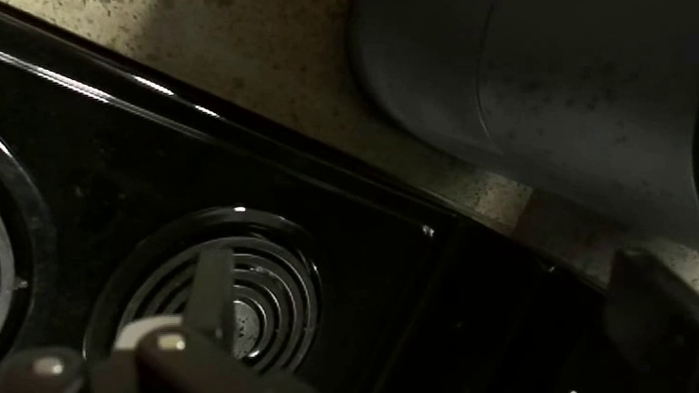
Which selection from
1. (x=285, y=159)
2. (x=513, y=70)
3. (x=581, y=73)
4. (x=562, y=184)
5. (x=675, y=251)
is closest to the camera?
(x=581, y=73)

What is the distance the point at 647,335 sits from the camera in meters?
0.148

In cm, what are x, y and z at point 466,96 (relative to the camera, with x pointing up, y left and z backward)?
(5.8, -6.7, -40.7)

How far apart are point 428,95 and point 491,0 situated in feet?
0.240

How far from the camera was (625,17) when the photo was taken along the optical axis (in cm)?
32.1

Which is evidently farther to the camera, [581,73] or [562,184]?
[562,184]

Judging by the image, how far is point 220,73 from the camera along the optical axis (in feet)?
1.558

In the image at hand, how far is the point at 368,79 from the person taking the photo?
49.1 centimetres

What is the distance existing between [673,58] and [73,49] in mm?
294

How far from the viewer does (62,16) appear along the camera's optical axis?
0.409 meters

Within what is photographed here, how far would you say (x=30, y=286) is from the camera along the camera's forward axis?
0.394m

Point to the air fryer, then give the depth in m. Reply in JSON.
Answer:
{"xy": [592, 57], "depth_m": 0.333}

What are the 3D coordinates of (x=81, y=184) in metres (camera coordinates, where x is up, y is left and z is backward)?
(0.007, 0.157, -0.394)

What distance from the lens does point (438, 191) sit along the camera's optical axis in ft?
2.035

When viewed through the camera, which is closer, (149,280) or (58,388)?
(58,388)

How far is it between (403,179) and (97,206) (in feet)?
0.899

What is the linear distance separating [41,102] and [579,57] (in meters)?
0.279

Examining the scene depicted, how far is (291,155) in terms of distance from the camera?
1.510 feet
